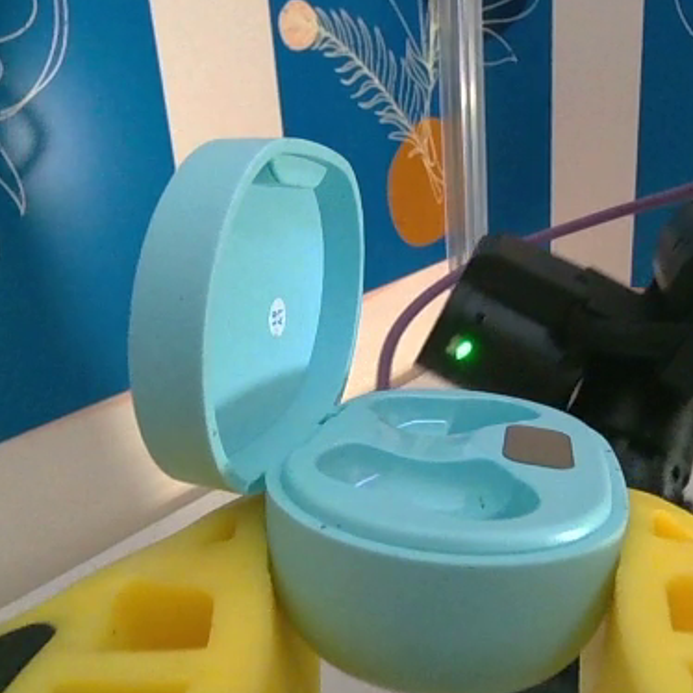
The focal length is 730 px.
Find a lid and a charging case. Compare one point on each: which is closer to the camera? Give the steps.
Lid: pixel (249, 271), depth ~ 9.1 cm
Charging case: pixel (447, 523), depth ~ 6.5 cm
Compare the depths: 6.5 < 9.1
Closer: charging case
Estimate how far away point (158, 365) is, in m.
0.065
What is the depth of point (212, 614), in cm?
6.6
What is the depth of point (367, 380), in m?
0.905
